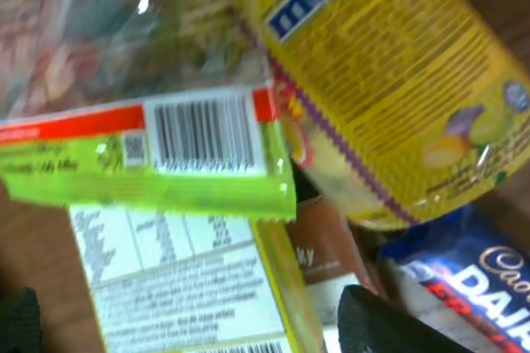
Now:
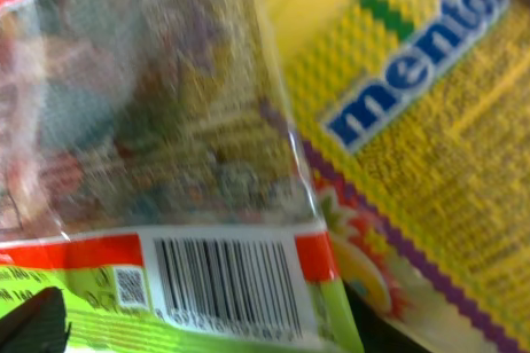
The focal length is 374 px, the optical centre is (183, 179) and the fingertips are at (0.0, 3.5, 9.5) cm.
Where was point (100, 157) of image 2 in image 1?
[116, 42]
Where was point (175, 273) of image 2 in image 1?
[168, 131]
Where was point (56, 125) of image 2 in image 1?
[81, 17]
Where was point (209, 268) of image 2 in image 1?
[193, 124]
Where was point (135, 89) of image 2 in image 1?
out of view
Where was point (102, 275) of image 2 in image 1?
[112, 141]
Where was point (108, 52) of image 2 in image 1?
out of view
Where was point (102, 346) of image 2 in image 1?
[109, 201]
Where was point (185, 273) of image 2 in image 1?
[176, 130]
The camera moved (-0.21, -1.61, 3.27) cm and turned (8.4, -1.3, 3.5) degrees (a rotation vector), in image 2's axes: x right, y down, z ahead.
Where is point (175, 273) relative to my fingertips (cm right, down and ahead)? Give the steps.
In image 1: (168, 131)
Lens distortion: small
Corrected for the turn = (168, 131) rotated by (-8.4, 1.3, -3.5) degrees = (175, 187)
Shift in y = 187 - 273 = -86 px
Pixels from centre = 187 - 179 = 8 px
Depth = (focal length × move down - pixels from centre × move ahead) / shift = (374 × (-1.61) - 8 × 3.27) / (-86) = (-602.14 - 26.16) / (-86) = -628.3 / (-86) = 7.3 cm
Right of the camera = (x - centre x) × depth / focal length = (175 - 183) × 7.3 / 374 = -0.2 cm
Down from the camera = (y - centre y) × depth / focal length = (273 - 179) × 7.3 / 374 = 1.8 cm
Offset = (right, down, depth) - fingertips = (-0.2, 1.8, 7.3) - (0.0, 3.5, 9.5) = (-0.2, -1.7, -2.2) cm
Between the fingers? no
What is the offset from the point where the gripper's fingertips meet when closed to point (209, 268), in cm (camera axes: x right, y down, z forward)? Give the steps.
In image 1: (193, 124)
Lens distortion: small
Corrected for the turn = (193, 124) rotated by (-8.4, 1.3, -3.5) degrees = (200, 178)
Shift in y = 178 - 268 = -90 px
Pixels from centre = 178 - 179 = -1 px
Depth = (focal length × move down - pixels from centre × move ahead) / shift = (374 × (-1.61) - (-1) × 3.27) / (-90) = (-602.14 - (-3.27)) / (-90) = -598.87 / (-90) = 6.7 cm
Right of the camera = (x - centre x) × depth / focal length = (209 - 183) × 6.7 / 374 = 0.5 cm
Down from the camera = (y - centre y) × depth / focal length = (268 - 179) × 6.7 / 374 = 1.6 cm
Offset = (right, down, depth) - fingertips = (0.5, 1.6, 6.7) - (0.0, 3.5, 9.5) = (0.5, -1.9, -2.8) cm
Between the fingers? no
